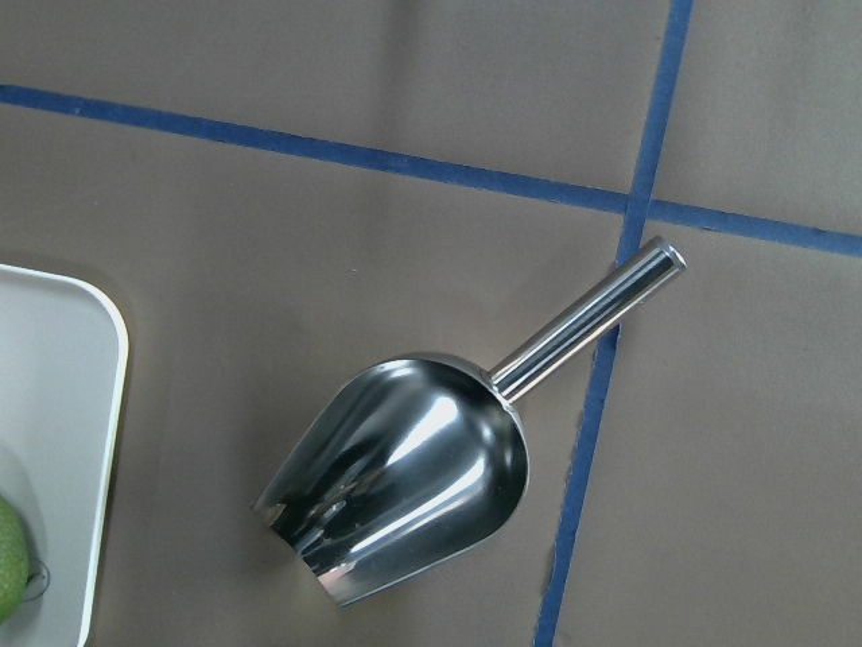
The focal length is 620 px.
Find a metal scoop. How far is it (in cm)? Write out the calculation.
Position in the image: (408, 471)
Endpoints: (304, 561), (663, 241)
Apparent size = √((663 - 304)² + (561 - 241)²) = 481 px
Physical size ≈ 23.3 cm
Depth = focal length × physical size / apparent size = 620 × 23.3 / 481 = 30.0 cm
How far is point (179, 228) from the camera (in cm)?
32.1
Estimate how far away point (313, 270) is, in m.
0.32
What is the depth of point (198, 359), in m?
0.33
